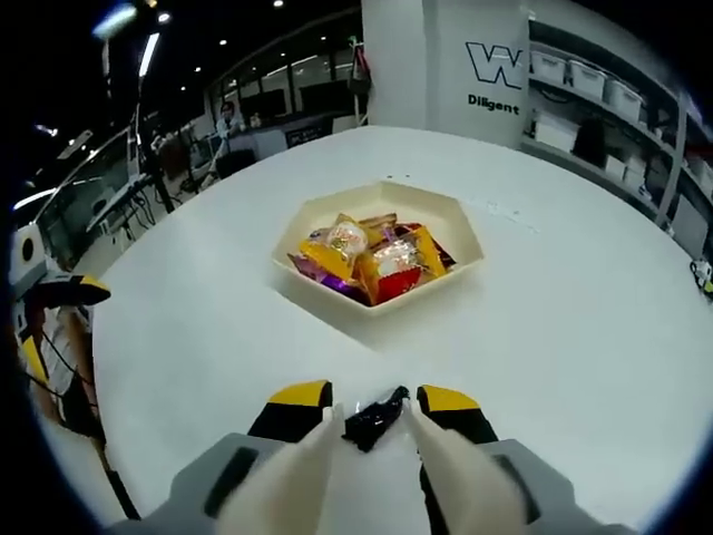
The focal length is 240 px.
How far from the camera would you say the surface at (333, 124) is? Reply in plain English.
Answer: 200.9cm, roughly.
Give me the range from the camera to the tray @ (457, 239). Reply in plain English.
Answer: Roughly 24.5cm.
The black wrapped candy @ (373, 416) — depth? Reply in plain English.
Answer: It's 13.0cm away.
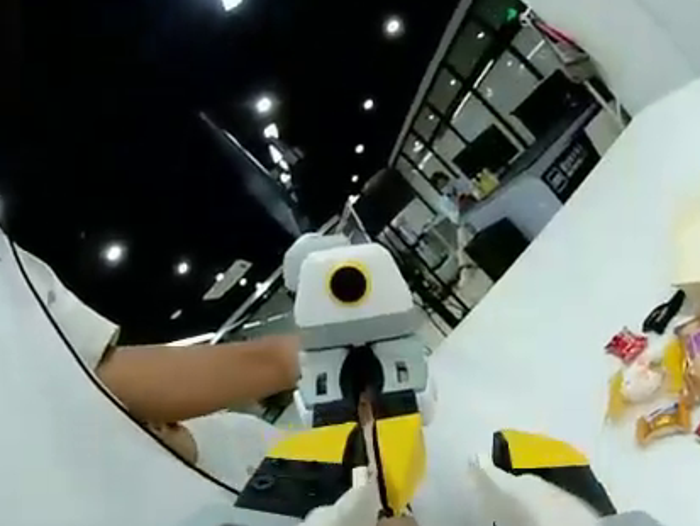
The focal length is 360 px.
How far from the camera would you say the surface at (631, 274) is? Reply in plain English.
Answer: 32.4cm, roughly.
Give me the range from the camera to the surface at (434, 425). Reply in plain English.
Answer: Roughly 44.9cm.
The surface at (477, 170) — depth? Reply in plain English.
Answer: It's 281.1cm away.
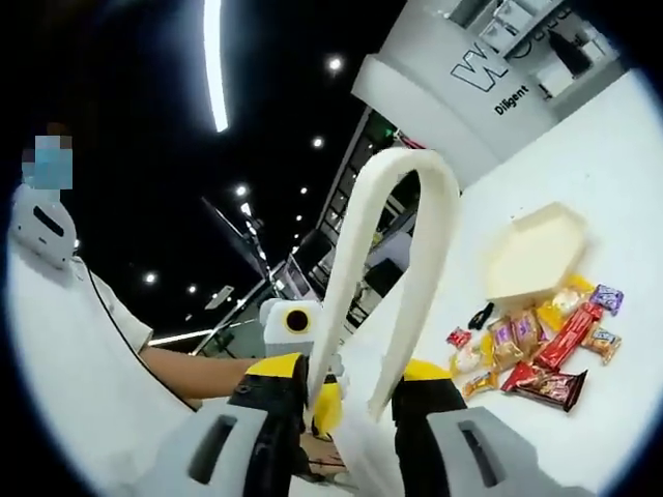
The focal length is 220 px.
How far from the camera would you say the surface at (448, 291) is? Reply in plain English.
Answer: 44.4cm, roughly.
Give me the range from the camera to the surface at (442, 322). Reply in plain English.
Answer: Roughly 36.7cm.
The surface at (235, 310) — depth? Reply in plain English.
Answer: It's 468.3cm away.
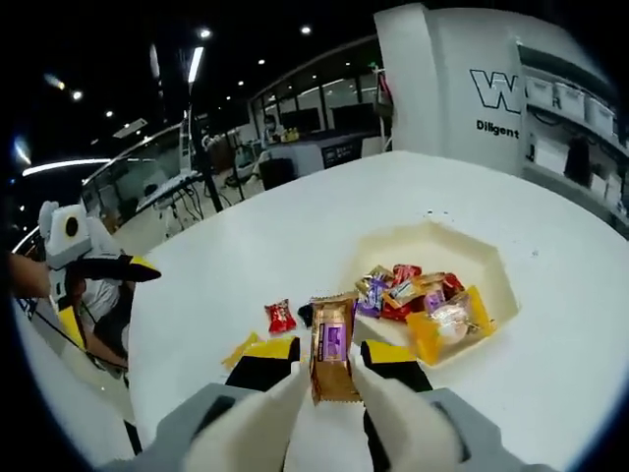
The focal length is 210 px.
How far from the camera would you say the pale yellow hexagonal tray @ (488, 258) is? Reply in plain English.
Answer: 21.5cm, roughly.
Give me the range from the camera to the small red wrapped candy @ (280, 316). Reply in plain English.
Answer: Roughly 22.1cm.
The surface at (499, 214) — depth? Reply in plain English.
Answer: It's 33.8cm away.
